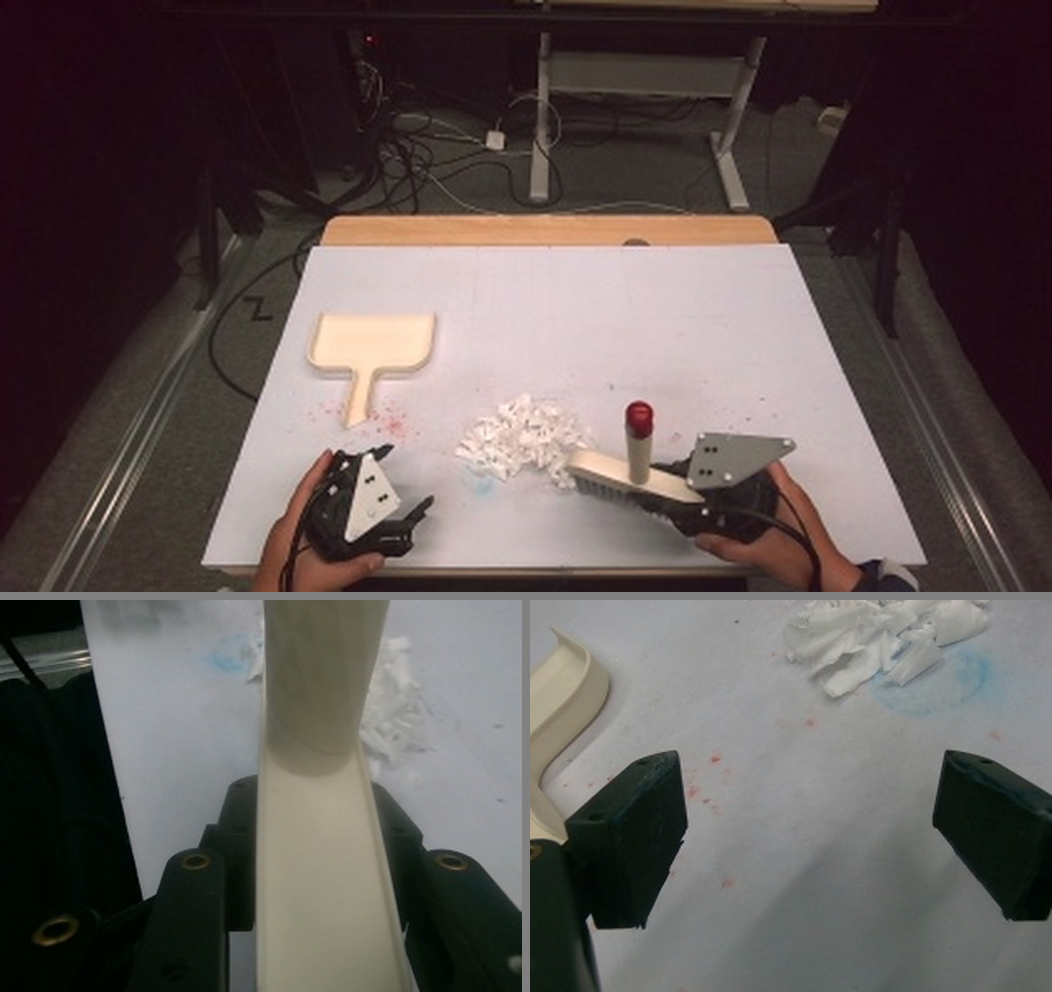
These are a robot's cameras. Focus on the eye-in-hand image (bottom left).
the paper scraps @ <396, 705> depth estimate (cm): 23.9
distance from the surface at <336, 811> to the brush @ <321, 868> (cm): 1.6
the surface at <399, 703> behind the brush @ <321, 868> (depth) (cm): 16.4
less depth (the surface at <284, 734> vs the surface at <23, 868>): surface at <284, 734>
